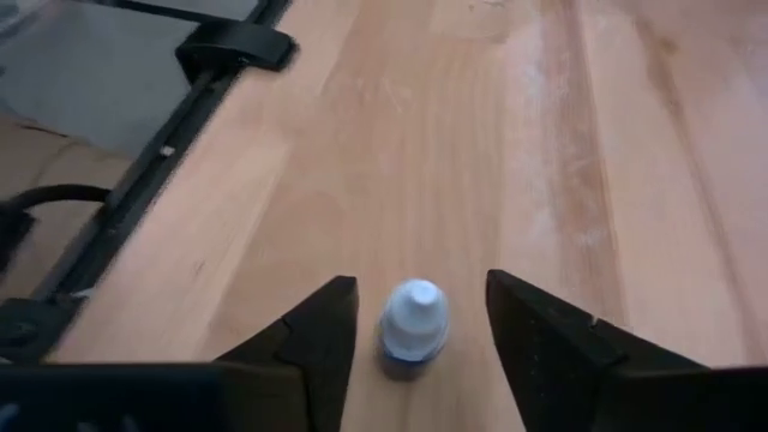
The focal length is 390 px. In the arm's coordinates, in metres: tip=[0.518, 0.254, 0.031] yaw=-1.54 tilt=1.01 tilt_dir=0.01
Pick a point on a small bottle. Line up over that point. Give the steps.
Small bottle: pixel (414, 323)
Spot straight below the gripper: (415, 323)
Offset right in the image ≈ -0.005 m
Offset up in the image ≈ -0.017 m
Image right, in the arm's axes = (cos(yaw), sin(yaw)) = (cos(-1.54), sin(-1.54)) = (0.031, -1.000)
Image up, in the arm's axes = (-sin(yaw), cos(yaw)) = (1.000, 0.031)
Move = offset right · image right + offset up · image up = -0.005 · (0.031, -1.000) + (-0.017) · (1.000, 0.031) = (-0.017, 0.004) m
New position = tip + move = (0.518, 0.254) + (-0.017, 0.004) = (0.501, 0.258) m
Length of the move = √((-0.017)² + 0.004²) = 0.017 m
Lined up already (within 0.02 m)? 0.017 < 0.02, so yes
